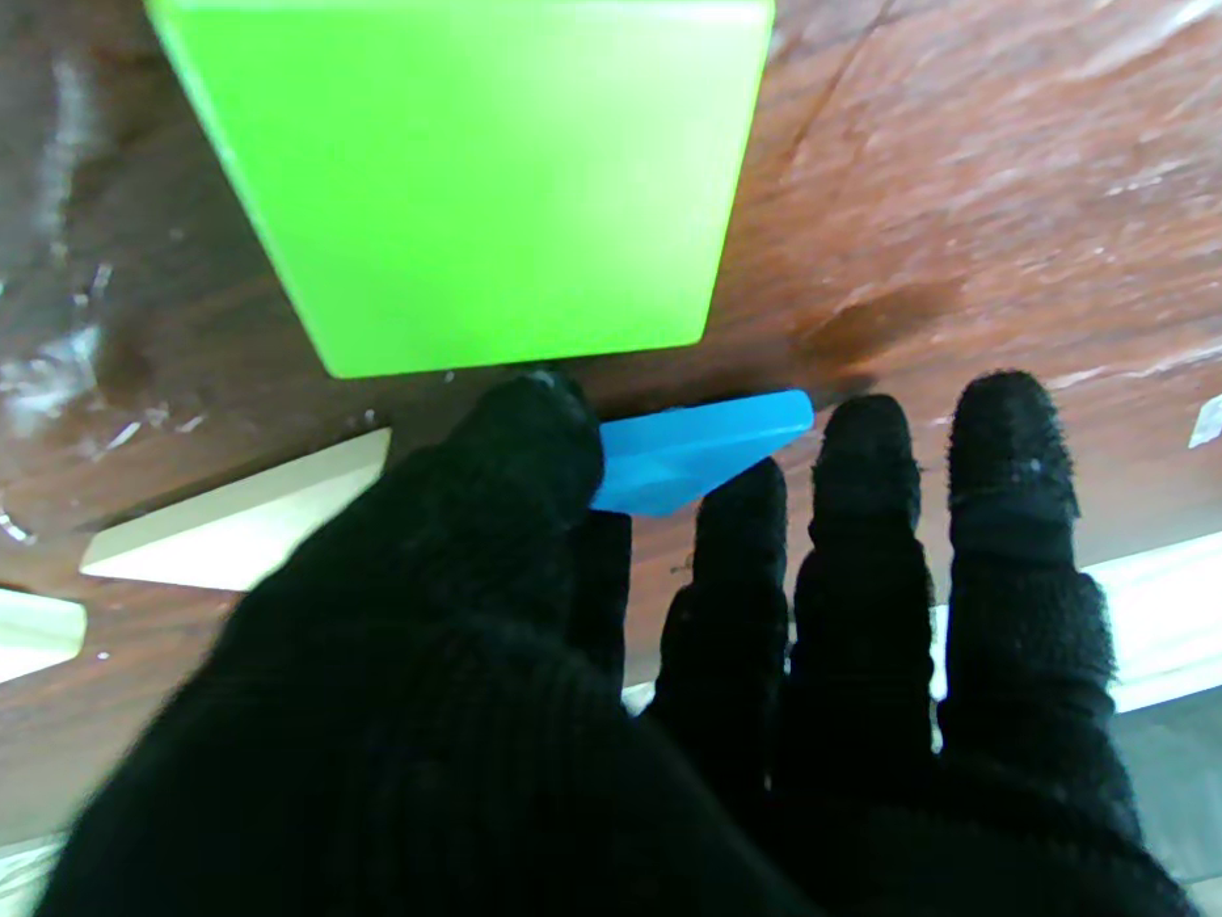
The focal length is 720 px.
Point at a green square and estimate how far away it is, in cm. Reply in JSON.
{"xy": [481, 142], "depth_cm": 7.3}
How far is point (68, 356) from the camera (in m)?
0.097
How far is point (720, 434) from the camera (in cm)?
13.3
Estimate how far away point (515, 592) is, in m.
0.072
